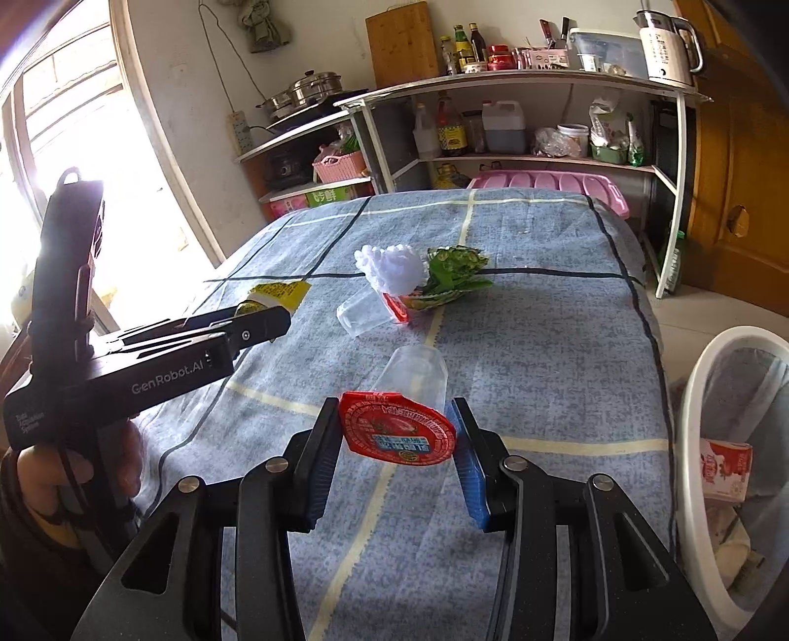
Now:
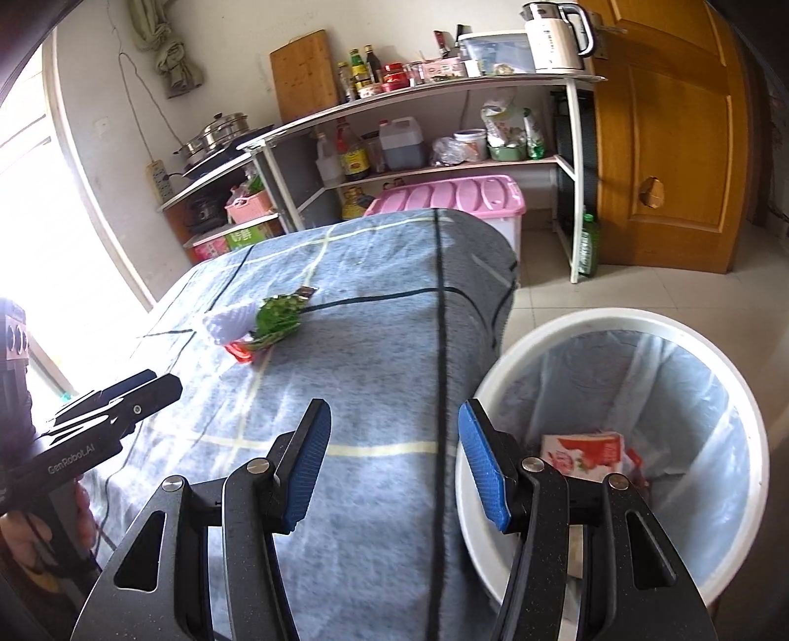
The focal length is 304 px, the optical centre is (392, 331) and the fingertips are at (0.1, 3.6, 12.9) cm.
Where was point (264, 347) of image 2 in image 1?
[431, 307]
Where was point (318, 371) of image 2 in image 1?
[523, 346]
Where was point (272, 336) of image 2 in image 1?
[450, 294]
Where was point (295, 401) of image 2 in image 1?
[498, 381]
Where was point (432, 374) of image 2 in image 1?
[652, 367]
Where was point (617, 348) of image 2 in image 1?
[755, 367]
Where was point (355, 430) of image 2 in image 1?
[582, 424]
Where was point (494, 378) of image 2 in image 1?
[698, 380]
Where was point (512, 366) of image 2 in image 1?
[708, 370]
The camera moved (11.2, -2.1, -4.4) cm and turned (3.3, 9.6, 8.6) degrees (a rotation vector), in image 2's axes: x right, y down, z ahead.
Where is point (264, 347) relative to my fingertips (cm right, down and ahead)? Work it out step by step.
Match in image 1: (431, 307)
Lens distortion: too large to triangulate
Estimated depth: about 27.2 cm
Right of the camera: about -12.3 cm
Down from the camera: about 1.5 cm
Offset = (right, down, depth) - fingertips = (-12.3, 1.5, 27.2) - (0.1, 3.6, 12.9) = (-12.4, -2.1, 14.3) cm
Between the fingers? no
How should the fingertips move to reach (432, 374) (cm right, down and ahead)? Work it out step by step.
Match in image 1: (652, 367)
Lens distortion: too large to triangulate
Estimated depth: about 20.6 cm
Right of the camera = (x - centre x) * depth / focal length = (432 - 392) * 20.6 / 304 = 2.7 cm
Down from the camera = (y - centre y) * depth / focal length = (374 - 331) * 20.6 / 304 = 2.9 cm
Offset = (right, down, depth) - fingertips = (2.7, 2.9, 20.6) - (0.1, 3.6, 12.9) = (2.6, -0.7, 7.7) cm
Between the fingers? no
